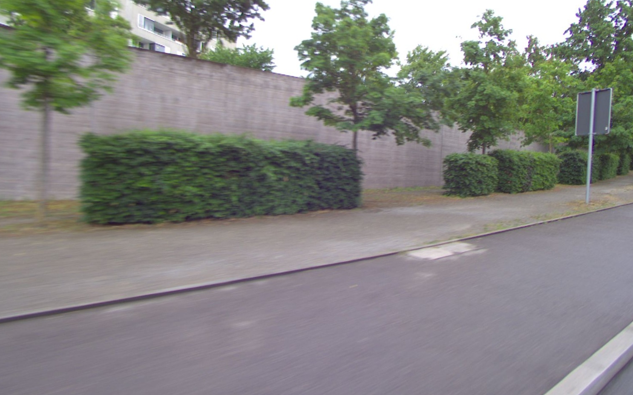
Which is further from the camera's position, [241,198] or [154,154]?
[241,198]

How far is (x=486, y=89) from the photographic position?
16458mm

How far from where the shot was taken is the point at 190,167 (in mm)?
8598

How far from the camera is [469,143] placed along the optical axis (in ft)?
61.9

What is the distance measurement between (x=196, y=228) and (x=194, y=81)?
743cm

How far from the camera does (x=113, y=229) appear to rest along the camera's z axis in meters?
7.76

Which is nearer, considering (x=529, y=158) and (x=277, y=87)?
(x=277, y=87)

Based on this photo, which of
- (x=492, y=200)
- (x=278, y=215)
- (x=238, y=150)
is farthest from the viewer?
(x=492, y=200)

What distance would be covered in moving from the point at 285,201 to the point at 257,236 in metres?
2.82

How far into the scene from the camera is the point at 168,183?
842 cm

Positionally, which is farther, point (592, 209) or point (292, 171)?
point (592, 209)

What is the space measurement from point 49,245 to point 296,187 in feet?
18.0

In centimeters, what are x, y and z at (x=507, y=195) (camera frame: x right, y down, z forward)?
(770, -8, 1689)

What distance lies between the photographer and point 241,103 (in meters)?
14.9

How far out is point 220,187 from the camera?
30.2 feet

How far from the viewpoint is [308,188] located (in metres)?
10.7

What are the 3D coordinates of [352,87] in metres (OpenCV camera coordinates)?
(1.02, -3.02, 11.88)

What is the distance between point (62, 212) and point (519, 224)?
10.4 metres

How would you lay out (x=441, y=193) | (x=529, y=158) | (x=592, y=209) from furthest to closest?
(x=529, y=158)
(x=441, y=193)
(x=592, y=209)

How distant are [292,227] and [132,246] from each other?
3.22m

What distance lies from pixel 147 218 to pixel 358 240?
13.7 ft

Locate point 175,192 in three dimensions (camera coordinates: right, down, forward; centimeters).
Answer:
(-283, -10, 858)

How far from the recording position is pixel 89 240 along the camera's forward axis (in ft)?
22.1
